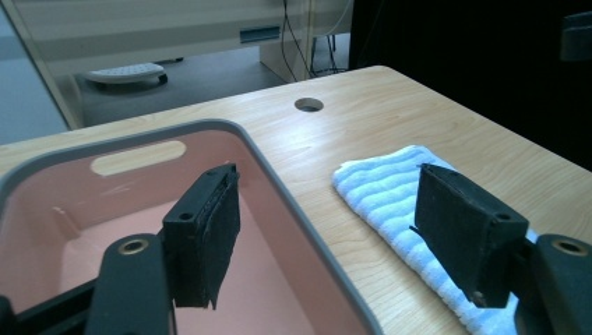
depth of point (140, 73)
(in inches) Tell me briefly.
Point (140, 73) has a depth from the camera of 65.9 in.
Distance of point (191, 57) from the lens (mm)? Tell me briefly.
Seen from the camera, point (191, 57) lies at a depth of 2084 mm.
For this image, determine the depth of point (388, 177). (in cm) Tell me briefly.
The depth of point (388, 177) is 35.8 cm.
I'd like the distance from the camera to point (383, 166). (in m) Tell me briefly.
The estimated depth of point (383, 166) from the camera is 0.370 m.
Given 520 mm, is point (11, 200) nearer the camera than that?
Yes.
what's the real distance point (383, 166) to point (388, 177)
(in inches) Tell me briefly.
The actual distance between point (383, 166) and point (388, 177) is close to 0.7 in.
